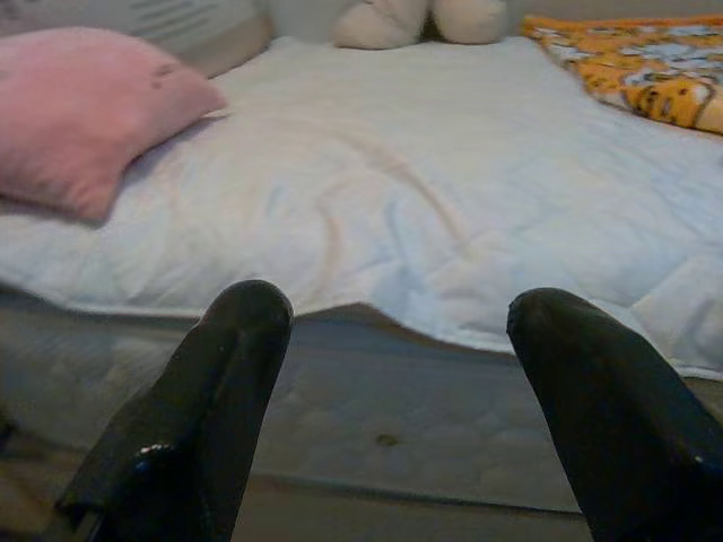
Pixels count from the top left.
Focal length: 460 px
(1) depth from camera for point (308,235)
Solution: roughly 0.44 m
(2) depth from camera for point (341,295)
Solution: roughly 0.39 m
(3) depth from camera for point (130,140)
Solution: roughly 0.56 m
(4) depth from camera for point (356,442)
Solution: roughly 0.48 m
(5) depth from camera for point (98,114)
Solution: roughly 0.54 m
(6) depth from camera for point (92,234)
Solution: roughly 0.46 m
